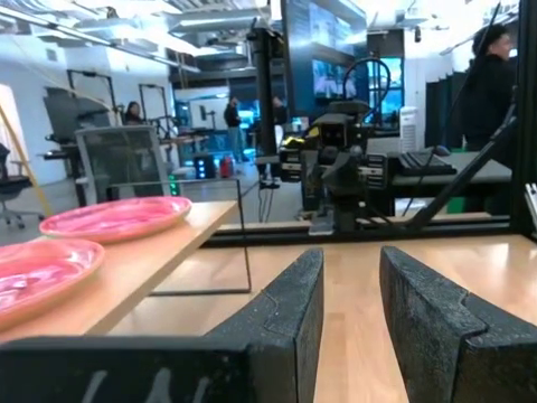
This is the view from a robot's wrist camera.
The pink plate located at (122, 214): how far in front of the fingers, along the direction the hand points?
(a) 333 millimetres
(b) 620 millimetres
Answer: a
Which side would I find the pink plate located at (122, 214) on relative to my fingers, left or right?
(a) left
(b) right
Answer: a
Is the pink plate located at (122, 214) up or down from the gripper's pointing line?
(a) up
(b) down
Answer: b
